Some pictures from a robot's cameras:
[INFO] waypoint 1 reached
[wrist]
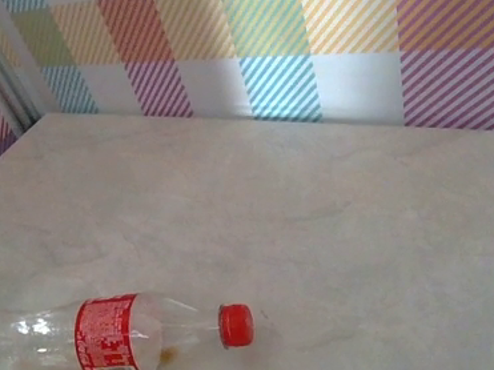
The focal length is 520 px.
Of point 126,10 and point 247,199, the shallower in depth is point 247,199.
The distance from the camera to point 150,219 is 54.7 cm.
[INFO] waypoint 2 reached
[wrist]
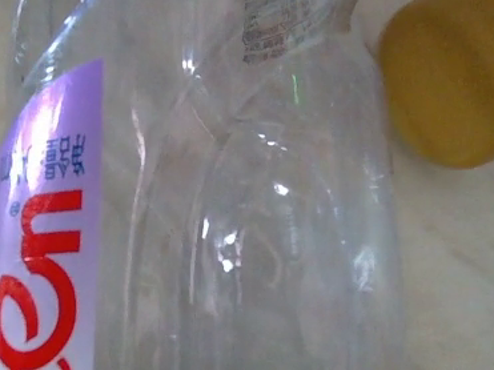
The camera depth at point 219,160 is 13.3 cm.
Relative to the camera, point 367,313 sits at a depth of 12.8 cm.
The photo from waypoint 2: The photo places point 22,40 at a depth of 13.3 cm.
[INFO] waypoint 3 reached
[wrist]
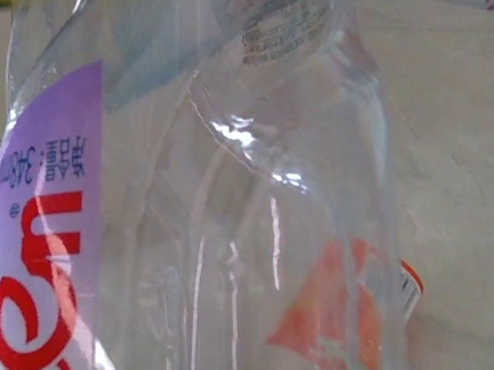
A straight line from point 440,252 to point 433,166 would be 8.6 cm long.
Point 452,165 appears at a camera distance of 42.0 cm.
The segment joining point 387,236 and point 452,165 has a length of 9.4 cm.
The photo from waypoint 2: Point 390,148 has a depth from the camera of 14.6 cm.
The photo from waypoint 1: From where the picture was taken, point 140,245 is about 51.7 cm away.
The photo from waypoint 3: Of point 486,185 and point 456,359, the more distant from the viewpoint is point 486,185.
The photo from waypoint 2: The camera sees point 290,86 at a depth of 14.8 cm.
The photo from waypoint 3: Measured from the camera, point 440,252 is 36.1 cm away.
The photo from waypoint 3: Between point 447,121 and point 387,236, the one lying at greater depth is point 447,121.
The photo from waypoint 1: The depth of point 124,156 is 65.6 cm.
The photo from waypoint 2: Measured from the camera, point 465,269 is 13.8 cm away.
